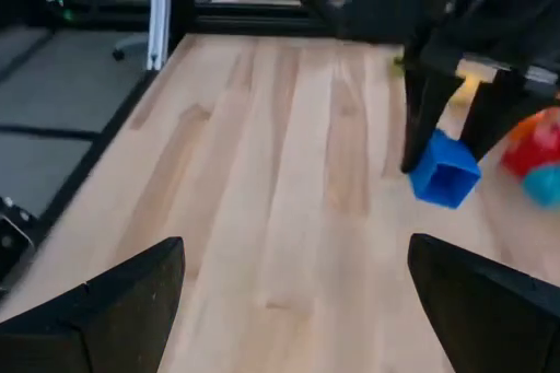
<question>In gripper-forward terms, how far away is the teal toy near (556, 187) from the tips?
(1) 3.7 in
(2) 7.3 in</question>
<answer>(2)</answer>
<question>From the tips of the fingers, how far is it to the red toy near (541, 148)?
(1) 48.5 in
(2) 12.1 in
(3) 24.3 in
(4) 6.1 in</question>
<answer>(2)</answer>
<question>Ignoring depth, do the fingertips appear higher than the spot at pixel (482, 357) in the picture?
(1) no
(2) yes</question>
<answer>(2)</answer>
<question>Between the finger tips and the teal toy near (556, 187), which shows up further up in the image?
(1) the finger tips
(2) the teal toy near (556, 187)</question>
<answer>(2)</answer>
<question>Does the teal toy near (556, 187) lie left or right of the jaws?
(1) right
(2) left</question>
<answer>(1)</answer>
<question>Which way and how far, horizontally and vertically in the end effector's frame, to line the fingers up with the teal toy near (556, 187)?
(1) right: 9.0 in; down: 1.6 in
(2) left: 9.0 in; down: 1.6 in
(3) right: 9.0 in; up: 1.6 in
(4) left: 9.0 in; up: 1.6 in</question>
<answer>(1)</answer>
